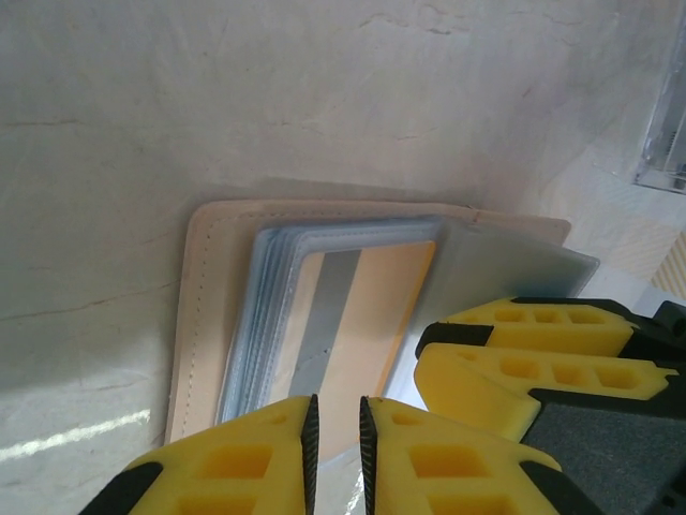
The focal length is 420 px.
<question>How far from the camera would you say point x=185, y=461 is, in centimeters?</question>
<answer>approx. 6.2 centimeters</answer>
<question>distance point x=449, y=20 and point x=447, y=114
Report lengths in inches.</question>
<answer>approx. 1.0 inches</answer>
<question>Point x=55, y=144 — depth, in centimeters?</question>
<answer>approx. 6.6 centimeters</answer>
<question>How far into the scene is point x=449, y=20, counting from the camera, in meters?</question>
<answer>approx. 0.108 meters</answer>
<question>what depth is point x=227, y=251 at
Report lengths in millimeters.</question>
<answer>approx. 96 millimeters</answer>
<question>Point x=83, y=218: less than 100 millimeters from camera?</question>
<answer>yes</answer>
